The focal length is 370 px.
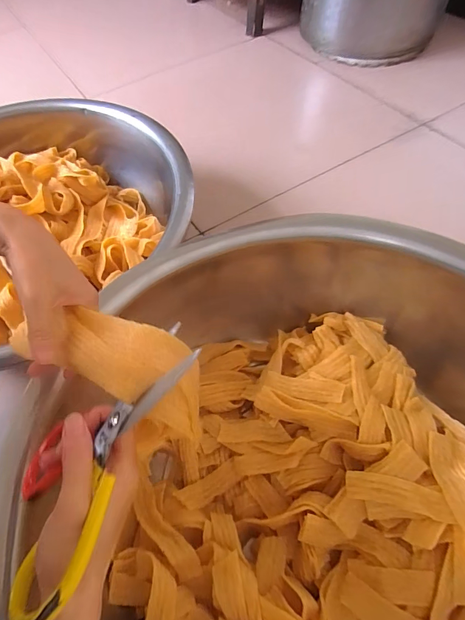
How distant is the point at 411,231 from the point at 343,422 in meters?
0.244

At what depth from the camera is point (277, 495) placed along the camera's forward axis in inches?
18.12

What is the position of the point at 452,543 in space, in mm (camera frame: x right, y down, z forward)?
(206, 222, 399)

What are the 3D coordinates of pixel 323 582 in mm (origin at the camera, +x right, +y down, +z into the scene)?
(88, 276, 408)

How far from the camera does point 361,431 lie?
44.1cm

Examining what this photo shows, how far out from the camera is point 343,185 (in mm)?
788

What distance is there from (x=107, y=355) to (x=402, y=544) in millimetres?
359

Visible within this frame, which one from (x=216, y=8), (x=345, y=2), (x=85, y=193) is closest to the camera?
(x=85, y=193)

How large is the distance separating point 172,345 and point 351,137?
789 millimetres

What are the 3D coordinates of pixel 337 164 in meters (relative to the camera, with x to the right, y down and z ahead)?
(0.215, -0.313, 0.816)

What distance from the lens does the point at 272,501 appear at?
0.458 metres

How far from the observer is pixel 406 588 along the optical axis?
0.390 m

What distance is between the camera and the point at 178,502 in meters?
0.440

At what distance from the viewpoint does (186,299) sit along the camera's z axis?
503 millimetres

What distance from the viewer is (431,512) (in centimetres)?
40.0

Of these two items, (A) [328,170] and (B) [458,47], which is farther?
(B) [458,47]

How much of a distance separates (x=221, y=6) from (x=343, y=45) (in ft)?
1.792

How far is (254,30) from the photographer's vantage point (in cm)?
110.1

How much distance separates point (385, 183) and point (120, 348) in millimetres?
700

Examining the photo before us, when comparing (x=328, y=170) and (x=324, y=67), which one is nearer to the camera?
(x=328, y=170)

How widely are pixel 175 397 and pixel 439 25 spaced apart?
134.3cm

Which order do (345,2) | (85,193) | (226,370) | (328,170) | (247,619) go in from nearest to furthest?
(247,619), (226,370), (85,193), (328,170), (345,2)
